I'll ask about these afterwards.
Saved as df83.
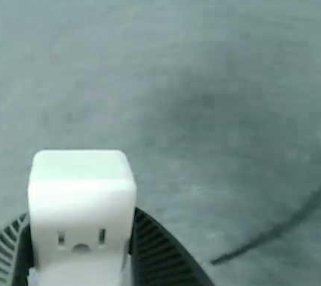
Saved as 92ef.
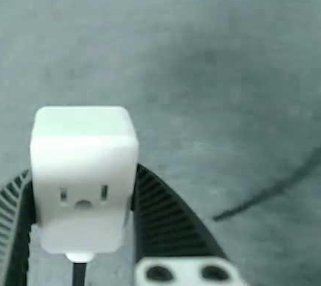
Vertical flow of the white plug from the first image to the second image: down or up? Up
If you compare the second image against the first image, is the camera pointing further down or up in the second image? Down
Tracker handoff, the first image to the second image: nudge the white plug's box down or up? Up
